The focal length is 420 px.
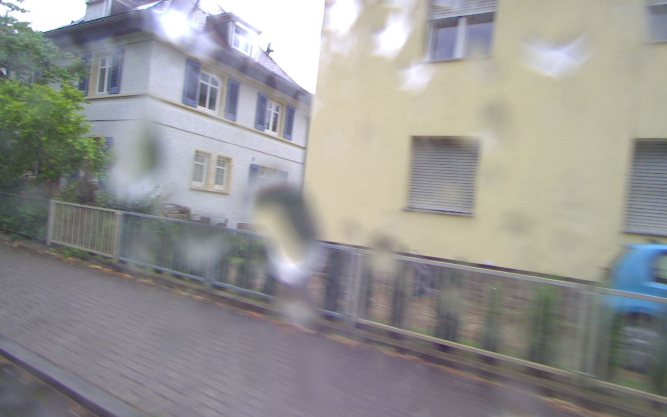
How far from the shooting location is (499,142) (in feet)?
26.1

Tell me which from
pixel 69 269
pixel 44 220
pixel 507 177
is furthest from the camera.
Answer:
pixel 44 220

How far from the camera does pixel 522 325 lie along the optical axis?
6.72 m

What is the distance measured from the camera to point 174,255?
6737mm

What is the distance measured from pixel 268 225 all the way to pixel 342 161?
9.86 meters

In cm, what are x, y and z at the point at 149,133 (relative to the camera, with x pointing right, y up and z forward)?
(-589, 231, 1351)

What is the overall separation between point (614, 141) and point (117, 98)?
46.4 feet

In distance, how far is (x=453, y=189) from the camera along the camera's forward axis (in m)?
8.62

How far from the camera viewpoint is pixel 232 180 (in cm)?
1673

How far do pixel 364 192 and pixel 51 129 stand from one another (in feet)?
23.7

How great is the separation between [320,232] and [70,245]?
16.9ft

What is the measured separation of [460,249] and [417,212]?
1.11 m

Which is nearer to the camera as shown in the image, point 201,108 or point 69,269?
point 69,269

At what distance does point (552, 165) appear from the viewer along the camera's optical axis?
7491 mm

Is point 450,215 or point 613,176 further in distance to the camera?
point 450,215

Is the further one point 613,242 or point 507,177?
point 507,177

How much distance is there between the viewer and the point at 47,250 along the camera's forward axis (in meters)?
8.26

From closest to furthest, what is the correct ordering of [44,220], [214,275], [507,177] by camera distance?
1. [214,275]
2. [507,177]
3. [44,220]

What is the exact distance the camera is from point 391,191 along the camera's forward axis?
8.96 metres

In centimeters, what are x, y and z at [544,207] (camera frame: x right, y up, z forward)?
(377, 1, 754)

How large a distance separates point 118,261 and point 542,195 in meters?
7.67

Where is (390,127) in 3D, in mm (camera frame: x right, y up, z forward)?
(1229, 1666, 9055)

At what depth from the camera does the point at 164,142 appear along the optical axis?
14012 mm
